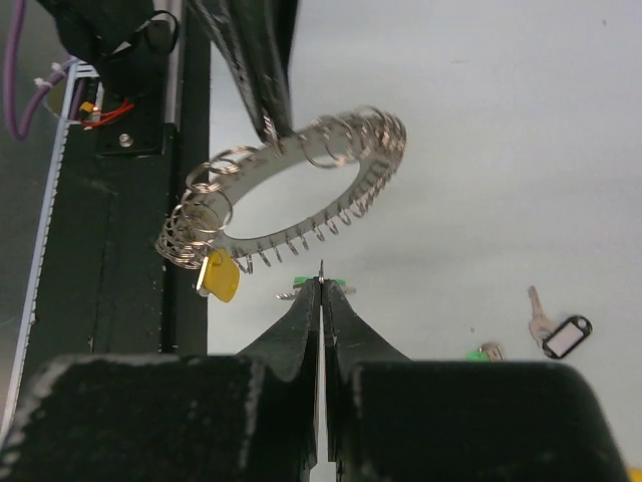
What's the camera depth reading for the point at (7, 204)? Measure in cm. Digits only.
40.5

How far into the scene is the point at (35, 164), counting from the camera? Measure in cm. Digits only.
42.3

Could you work out the distance between the point at (117, 27) and the point at (469, 292)? Measure in cm. Digits only.
41.5

depth of the point at (263, 448)
Measure in cm. Digits only.
4.0

From this vantage point, how far off is the point at (469, 292)? Measure in cm. Digits only.
38.2

